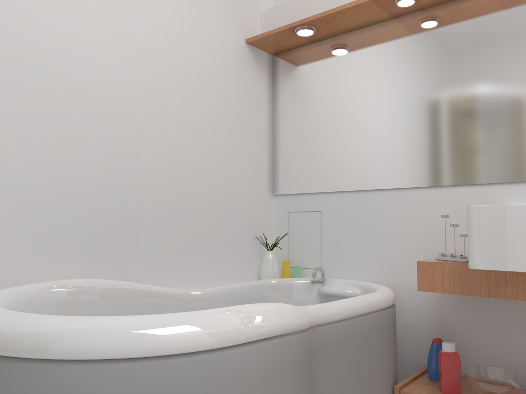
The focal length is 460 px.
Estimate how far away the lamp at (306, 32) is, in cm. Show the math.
Edges: (294, 30), (315, 30)
True size ≈ 11.3 cm
Apparent size = 315 - 294 = 21 px
Depth = focal length * true size / apparent size = 460 * 11.3 / 21 = 247.5 cm
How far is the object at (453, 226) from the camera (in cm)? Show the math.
Edges: (447, 214), (447, 260)
True size ≈ 19.4 cm
Apparent size = 260 - 214 = 46 px
Depth = focal length * true size / apparent size = 460 * 19.4 / 46 = 194.0 cm
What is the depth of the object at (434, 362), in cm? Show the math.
Edges: (435, 338), (432, 380)
True size ≈ 19.0 cm
Apparent size = sqrt((435 - 432)^2 + (380 - 338)^2) = 42 px
Depth = focal length * true size / apparent size = 460 * 19.0 / 42 = 208.1 cm
